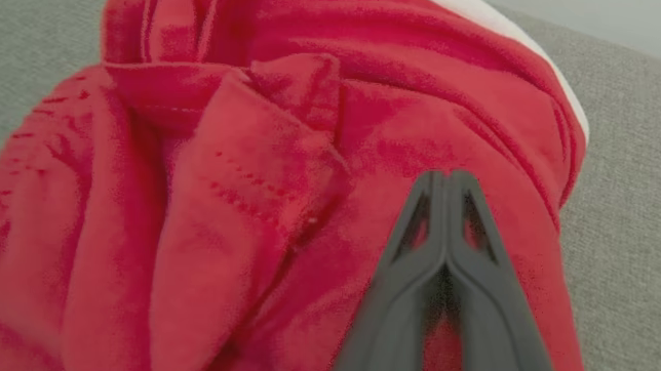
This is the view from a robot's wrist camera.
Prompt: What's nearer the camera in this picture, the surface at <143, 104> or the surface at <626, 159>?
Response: the surface at <143, 104>

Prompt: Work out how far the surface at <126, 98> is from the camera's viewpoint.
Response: about 14.7 centimetres

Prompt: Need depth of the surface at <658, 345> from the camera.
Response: about 14.9 centimetres

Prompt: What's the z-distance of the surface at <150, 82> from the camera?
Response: about 14.4 centimetres

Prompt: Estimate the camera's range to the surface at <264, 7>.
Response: about 15.4 centimetres

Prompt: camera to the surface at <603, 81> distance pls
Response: about 23.2 centimetres

